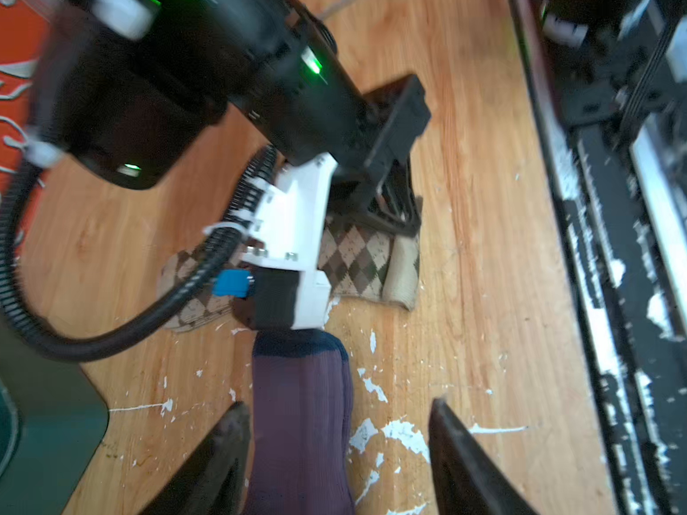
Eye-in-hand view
Which side should I shove the green tray at <14, 407> from, right or left, so it slides out of the frame across the closer side edge?
right

Imagine wiping the image blank with a sideways stroke beginning at the right border. Does the green tray at <14, 407> vanish ahead of the centre point?
no

